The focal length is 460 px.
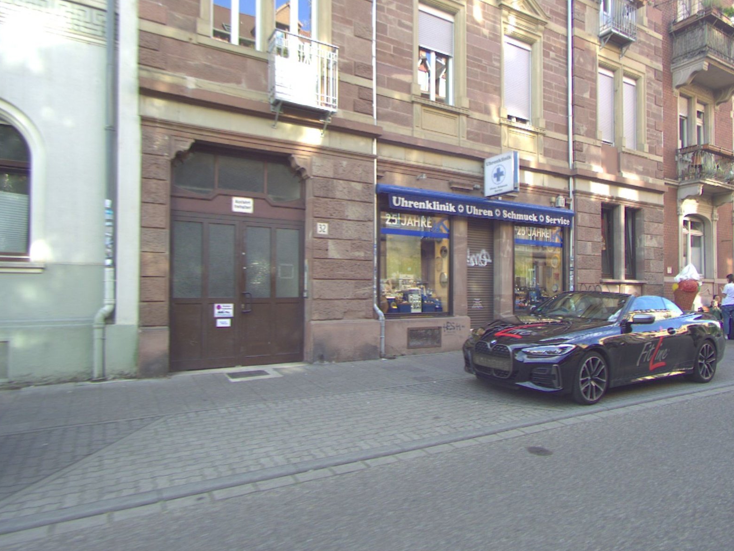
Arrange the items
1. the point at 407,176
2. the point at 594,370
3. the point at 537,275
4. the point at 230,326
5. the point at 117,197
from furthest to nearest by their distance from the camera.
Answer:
1. the point at 537,275
2. the point at 407,176
3. the point at 230,326
4. the point at 117,197
5. the point at 594,370

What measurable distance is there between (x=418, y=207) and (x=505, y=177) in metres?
2.04

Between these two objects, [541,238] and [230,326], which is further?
[541,238]

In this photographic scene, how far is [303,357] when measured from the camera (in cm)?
811

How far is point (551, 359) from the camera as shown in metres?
5.53

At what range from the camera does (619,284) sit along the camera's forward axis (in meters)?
12.7

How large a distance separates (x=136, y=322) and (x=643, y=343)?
717 centimetres

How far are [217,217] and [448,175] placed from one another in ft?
16.1

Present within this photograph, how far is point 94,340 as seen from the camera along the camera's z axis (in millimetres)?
6368

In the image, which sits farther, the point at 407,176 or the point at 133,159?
the point at 407,176

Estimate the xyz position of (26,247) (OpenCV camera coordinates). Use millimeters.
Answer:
(-4668, -362, 6270)

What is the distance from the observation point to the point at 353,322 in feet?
27.4

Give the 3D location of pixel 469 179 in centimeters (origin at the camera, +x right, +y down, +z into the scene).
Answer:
(226, -203, 1023)

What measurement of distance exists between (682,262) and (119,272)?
14.2 meters

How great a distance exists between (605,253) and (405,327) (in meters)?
7.23

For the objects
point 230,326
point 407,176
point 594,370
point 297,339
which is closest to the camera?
point 594,370

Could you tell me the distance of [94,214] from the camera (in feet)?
21.5

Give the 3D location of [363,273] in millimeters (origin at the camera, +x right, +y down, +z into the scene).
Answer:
(-63, -35, 8540)

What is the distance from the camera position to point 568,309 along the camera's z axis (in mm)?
7965

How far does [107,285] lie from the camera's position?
256 inches

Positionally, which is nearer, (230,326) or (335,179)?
(230,326)

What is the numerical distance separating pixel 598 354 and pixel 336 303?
14.1 ft

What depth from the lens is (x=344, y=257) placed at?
27.4ft
